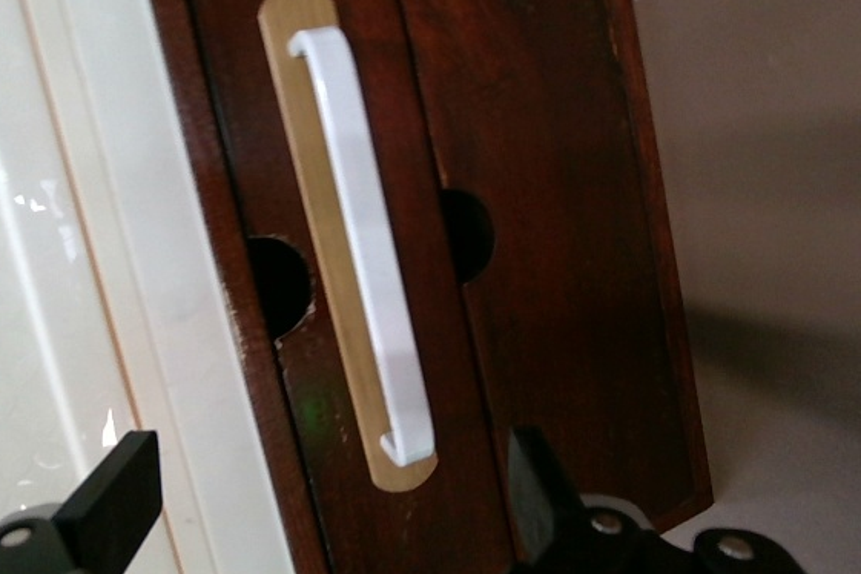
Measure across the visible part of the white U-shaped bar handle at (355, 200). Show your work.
Actual size ≈ 15.7 cm
Endpoints: (316, 30), (416, 460)
Size in pixels = √((416 - 316)² + (460 - 30)²) = 441 px
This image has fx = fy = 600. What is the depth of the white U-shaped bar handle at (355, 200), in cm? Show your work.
Depth = focal length × actual size / size in pixels = 600 × 15.7 / 441 = 21.4 cm
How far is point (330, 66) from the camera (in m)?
0.20
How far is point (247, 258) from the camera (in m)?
0.23
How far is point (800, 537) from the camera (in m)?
0.25
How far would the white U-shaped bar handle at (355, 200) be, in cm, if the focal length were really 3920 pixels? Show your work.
Depth = focal length × actual size / size in pixels = 3920 × 15.7 / 441 = 139.6 cm
